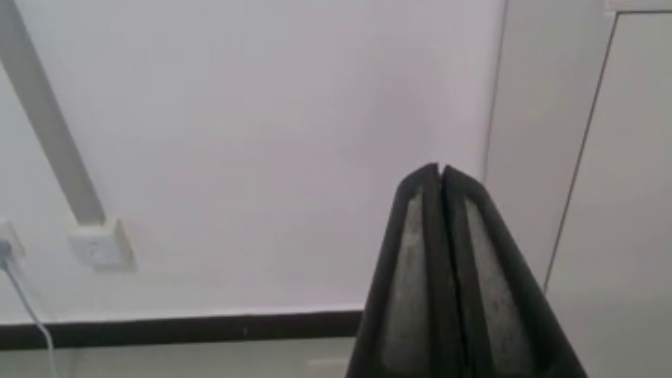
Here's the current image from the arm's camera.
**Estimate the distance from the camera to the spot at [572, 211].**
Roughly 46.0 centimeters

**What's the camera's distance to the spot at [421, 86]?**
Roughly 67.5 centimeters

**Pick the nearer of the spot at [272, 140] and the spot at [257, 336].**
The spot at [272, 140]

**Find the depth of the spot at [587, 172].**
Roughly 43.3 centimeters

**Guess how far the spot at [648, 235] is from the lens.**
Roughly 48.6 centimeters

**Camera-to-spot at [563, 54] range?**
Roughly 44.4 centimeters

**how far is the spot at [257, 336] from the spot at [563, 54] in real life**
Roughly 66.9 centimeters

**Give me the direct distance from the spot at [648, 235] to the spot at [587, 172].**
Roughly 10.7 centimeters

